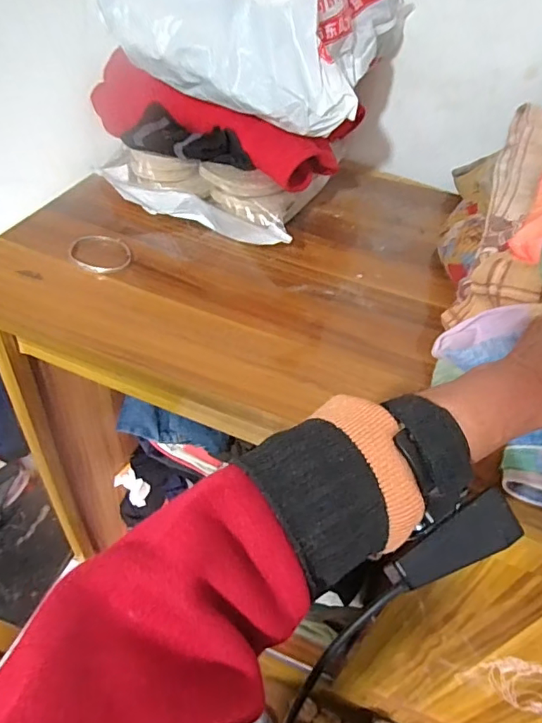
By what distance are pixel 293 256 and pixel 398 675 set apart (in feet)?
2.910

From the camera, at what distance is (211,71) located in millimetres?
539

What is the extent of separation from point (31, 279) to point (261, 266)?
25.6 centimetres

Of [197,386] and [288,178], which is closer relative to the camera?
[197,386]

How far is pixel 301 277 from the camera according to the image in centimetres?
60.9

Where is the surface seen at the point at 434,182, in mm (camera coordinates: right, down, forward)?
(261, -285, 796)

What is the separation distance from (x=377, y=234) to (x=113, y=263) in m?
0.352

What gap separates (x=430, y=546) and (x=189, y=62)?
1.742 ft

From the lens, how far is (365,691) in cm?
102.0

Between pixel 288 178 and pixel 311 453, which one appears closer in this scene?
pixel 311 453

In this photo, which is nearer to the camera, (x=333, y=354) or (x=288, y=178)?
(x=333, y=354)

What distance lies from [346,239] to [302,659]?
90.0 cm

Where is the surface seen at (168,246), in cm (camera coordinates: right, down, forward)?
(-12.6, -14.2, 62.6)

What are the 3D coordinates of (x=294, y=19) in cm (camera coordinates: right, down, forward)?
(2.3, -34.0, 50.1)

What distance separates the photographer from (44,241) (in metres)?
0.599

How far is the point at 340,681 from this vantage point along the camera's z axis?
1.037m

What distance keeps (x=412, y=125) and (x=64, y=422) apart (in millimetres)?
708

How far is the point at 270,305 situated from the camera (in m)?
0.566

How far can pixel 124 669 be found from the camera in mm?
171

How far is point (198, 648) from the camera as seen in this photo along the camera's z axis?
180 mm

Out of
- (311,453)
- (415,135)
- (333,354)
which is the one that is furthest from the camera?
(415,135)

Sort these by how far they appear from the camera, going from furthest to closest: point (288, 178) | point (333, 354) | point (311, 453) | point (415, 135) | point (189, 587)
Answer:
1. point (415, 135)
2. point (288, 178)
3. point (333, 354)
4. point (311, 453)
5. point (189, 587)

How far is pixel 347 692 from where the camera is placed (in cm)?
103.1
